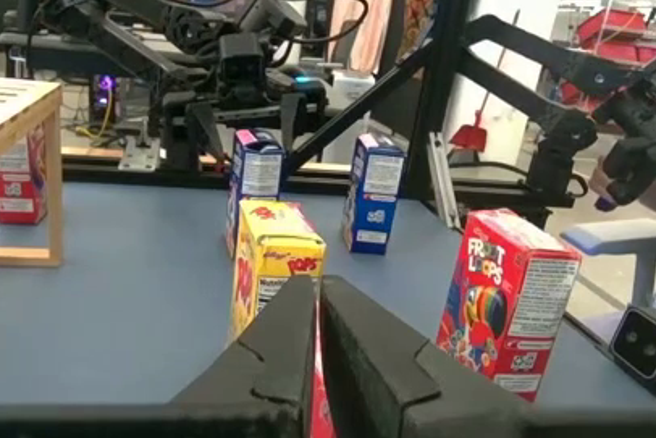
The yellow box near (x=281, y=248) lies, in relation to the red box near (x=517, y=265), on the left side of it in the image.
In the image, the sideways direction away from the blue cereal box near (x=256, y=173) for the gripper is right.
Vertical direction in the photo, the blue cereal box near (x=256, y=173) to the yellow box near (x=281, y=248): down.
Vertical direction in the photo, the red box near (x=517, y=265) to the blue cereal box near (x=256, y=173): up.
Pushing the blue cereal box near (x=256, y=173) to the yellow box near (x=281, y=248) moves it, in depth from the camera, closer
